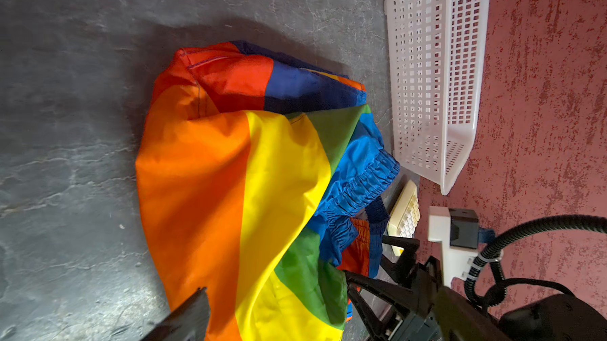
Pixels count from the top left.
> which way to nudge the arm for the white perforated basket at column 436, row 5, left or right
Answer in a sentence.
In this image, the white perforated basket at column 436, row 5 sits on the gripper's right.
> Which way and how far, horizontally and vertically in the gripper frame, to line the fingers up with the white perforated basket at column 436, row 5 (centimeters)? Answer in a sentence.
The in-plane displacement from the gripper axis to the white perforated basket at column 436, row 5 amounts to 14.9 cm to the right and 13.4 cm up.
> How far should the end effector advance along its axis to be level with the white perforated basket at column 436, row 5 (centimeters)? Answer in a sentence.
Along where the gripper points, the separation between its tips and the white perforated basket at column 436, row 5 is 28.2 cm.
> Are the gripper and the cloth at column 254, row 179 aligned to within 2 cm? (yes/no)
No
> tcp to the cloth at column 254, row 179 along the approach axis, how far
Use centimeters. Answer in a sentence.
The forward distance from the fingertips along the gripper's axis to the cloth at column 254, row 179 is 7.4 cm.
